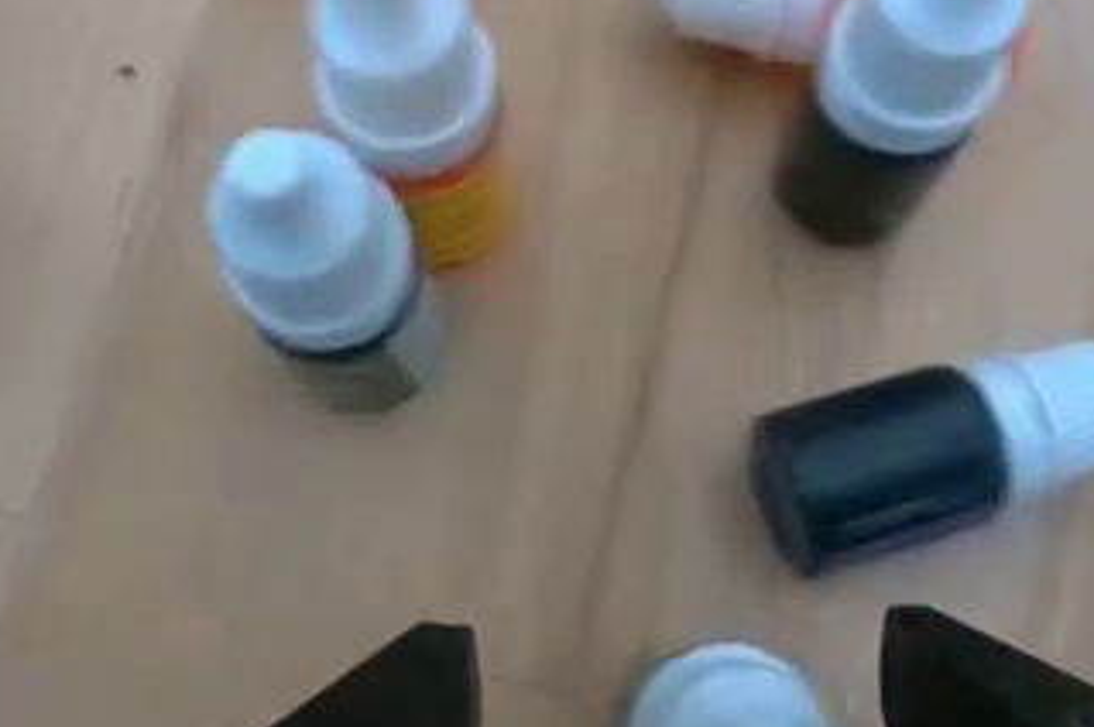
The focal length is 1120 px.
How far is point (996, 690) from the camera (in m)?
0.082
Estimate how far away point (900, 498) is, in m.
0.117
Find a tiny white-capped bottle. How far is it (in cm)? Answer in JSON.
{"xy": [409, 104], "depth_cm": 10.4}
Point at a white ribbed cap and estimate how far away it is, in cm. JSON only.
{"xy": [1078, 399], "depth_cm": 12.0}
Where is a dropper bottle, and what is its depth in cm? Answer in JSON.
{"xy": [910, 70], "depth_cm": 10.5}
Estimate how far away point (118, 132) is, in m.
0.142
